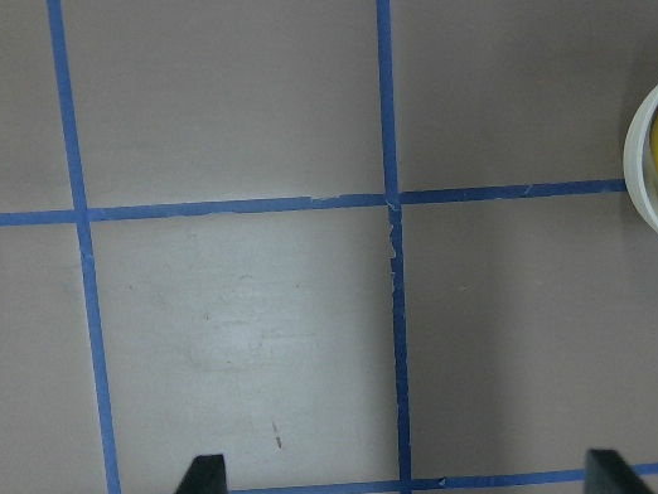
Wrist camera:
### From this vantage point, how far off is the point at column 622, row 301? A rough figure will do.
The camera is 456 millimetres from the point at column 622, row 301.

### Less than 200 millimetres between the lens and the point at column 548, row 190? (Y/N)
N

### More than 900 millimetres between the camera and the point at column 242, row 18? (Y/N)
N

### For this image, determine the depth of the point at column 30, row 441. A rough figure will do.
Estimated at 485 millimetres.

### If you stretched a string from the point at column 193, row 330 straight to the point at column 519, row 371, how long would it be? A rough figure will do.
Looks like 264 millimetres.

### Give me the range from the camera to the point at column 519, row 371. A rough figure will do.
The camera is 466 millimetres from the point at column 519, row 371.

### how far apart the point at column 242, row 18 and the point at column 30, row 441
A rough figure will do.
Best guess: 376 millimetres.

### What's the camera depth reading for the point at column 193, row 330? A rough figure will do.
Around 468 millimetres.

